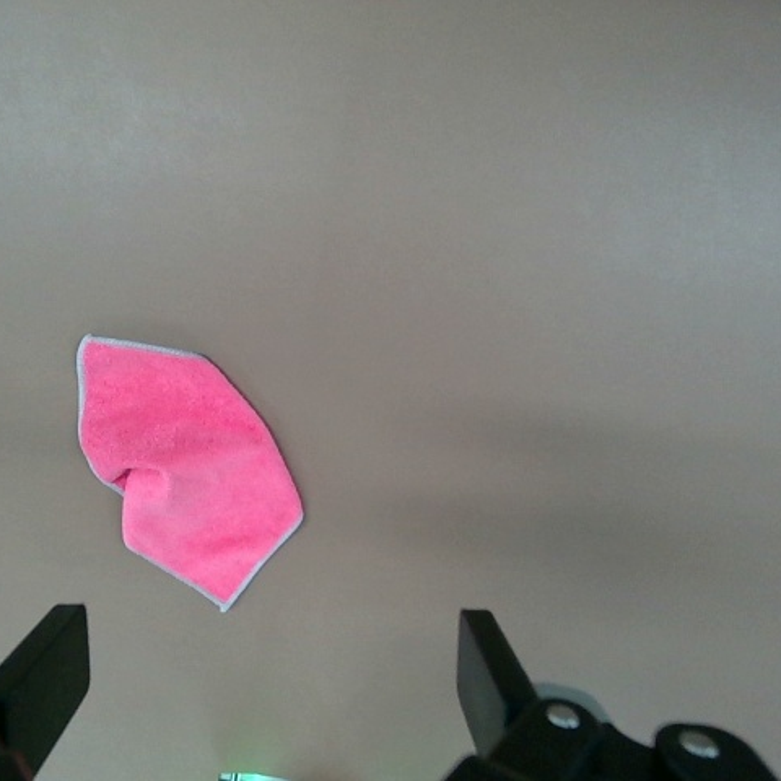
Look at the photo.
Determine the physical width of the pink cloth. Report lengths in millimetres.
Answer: 150 millimeters
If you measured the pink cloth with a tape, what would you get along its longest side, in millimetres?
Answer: 250 millimeters
